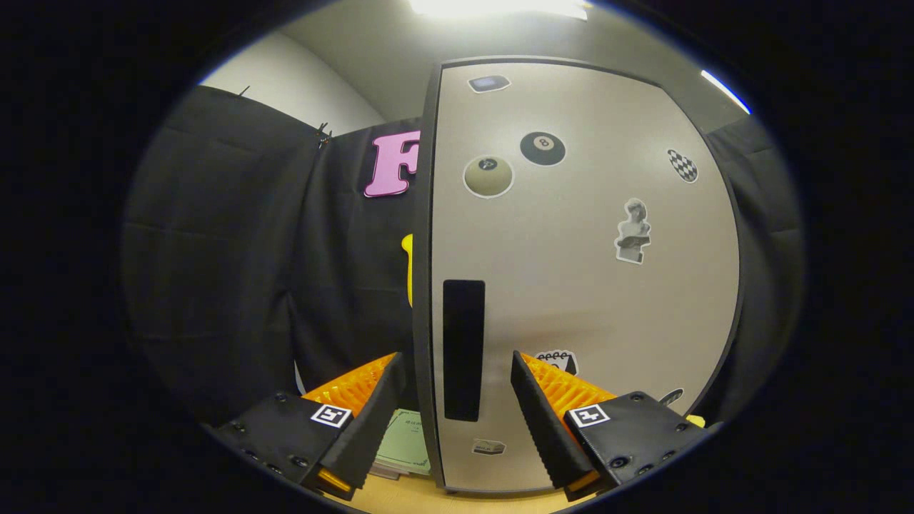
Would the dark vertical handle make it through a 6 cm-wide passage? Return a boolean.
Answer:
true
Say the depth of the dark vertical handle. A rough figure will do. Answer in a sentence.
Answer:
Measured from the camera, the dark vertical handle is 18 cm away.
